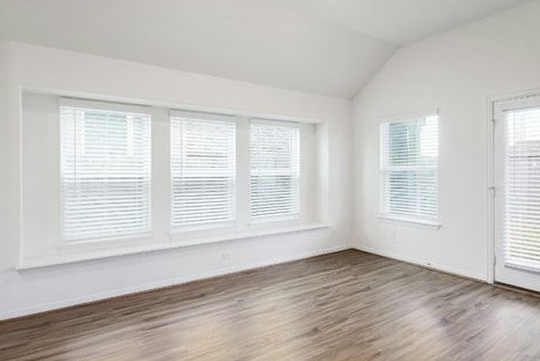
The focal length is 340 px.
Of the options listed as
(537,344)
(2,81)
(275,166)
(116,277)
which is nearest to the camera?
(537,344)

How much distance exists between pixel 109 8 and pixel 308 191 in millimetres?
3798

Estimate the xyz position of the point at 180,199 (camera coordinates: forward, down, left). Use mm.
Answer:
(4378, 245, 1149)

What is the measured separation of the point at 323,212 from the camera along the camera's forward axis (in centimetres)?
562

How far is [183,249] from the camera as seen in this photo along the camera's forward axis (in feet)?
13.4

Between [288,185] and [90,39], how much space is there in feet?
10.9

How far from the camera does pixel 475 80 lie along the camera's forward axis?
13.5ft

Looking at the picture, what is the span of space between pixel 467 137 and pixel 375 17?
6.09 ft

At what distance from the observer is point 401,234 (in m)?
5.03

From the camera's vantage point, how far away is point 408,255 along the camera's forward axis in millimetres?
4923

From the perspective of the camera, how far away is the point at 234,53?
4.03m

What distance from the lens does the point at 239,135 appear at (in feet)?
16.0

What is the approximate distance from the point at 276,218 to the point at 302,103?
1.81 meters

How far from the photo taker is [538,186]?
359 cm

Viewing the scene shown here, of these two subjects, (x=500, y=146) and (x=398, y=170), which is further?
(x=398, y=170)

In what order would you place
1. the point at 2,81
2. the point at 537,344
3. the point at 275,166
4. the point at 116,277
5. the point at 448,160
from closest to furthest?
the point at 537,344, the point at 2,81, the point at 116,277, the point at 448,160, the point at 275,166

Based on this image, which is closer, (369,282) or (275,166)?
(369,282)

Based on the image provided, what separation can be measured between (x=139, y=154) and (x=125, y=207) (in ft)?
2.12

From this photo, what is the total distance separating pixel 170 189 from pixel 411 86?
3628mm

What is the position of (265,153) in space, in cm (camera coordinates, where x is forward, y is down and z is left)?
(520, -42, 7)

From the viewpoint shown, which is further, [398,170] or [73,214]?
[398,170]

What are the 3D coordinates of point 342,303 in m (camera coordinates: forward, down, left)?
(3.47, 1.26, -0.75)

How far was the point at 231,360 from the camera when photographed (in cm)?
243
